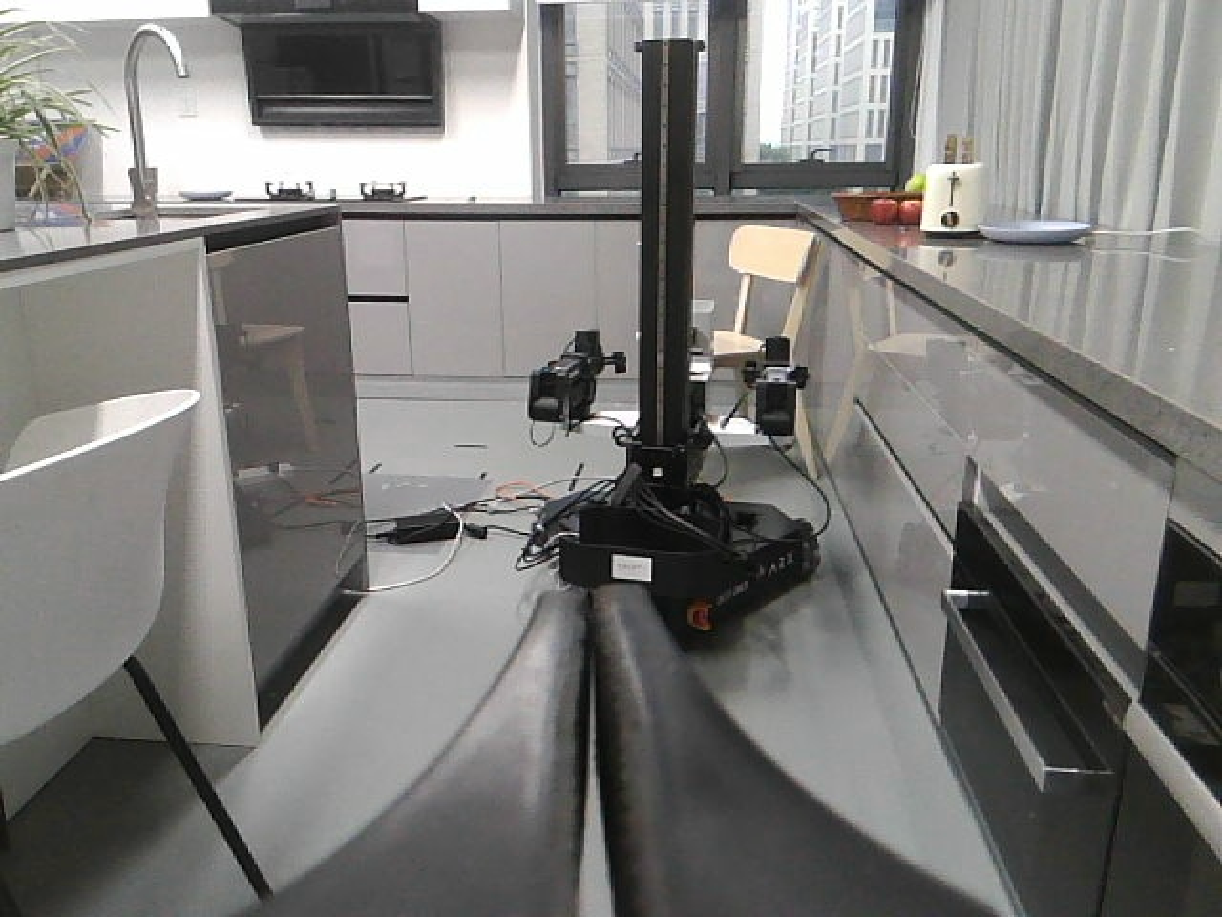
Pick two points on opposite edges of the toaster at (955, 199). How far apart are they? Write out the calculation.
True size ≈ 12.6 cm
Endpoints: (925, 199), (984, 199)
Apparent size = 984 − 925 = 59 px
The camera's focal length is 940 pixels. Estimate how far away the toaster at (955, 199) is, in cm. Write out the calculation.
Depth = focal length × true size / apparent size = 940 × 12.6 / 59 = 200.7 cm
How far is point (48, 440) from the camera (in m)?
1.29
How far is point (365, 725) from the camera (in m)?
1.78
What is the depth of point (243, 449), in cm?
165.8
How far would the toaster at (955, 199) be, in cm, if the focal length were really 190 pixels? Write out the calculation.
Depth = focal length × true size / apparent size = 190 × 12.6 / 59 = 40.6 cm
